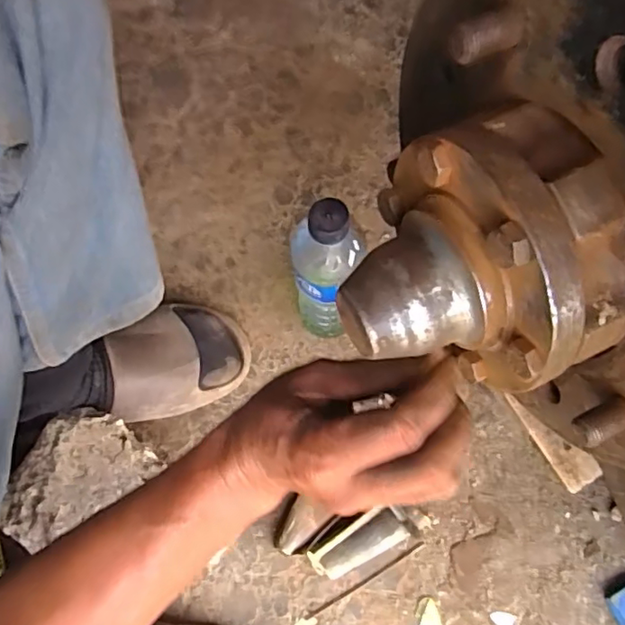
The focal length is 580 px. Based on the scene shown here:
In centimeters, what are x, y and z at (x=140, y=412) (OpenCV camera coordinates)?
(-18.1, 10.8, 60.0)

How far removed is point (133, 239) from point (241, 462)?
223mm

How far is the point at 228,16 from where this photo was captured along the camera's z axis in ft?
2.665

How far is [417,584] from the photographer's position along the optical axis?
0.578 m

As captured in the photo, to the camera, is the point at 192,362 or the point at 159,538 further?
the point at 192,362

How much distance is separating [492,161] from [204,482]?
0.732ft

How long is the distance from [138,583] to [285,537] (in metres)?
0.275

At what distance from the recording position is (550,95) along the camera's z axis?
215mm

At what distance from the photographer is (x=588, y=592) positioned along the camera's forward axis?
573 mm

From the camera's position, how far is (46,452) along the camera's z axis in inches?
20.62

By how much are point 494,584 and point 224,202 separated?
538 millimetres

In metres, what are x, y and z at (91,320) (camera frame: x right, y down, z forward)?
(-0.188, 0.009, 0.493)

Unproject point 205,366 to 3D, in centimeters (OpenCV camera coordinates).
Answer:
(-11.4, 6.1, 61.6)

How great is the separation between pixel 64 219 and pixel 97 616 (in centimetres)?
23.6

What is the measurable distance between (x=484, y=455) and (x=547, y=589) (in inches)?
5.96

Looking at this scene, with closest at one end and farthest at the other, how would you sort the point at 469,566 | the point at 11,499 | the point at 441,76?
the point at 441,76 < the point at 11,499 < the point at 469,566

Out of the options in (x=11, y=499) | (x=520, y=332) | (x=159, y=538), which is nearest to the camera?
(x=520, y=332)

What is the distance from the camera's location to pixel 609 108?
195mm

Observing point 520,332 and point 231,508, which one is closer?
point 520,332

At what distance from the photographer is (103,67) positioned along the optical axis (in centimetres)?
33.3

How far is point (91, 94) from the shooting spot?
33.1cm

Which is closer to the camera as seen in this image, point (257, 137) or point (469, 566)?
point (469, 566)

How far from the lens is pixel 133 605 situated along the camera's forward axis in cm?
31.8
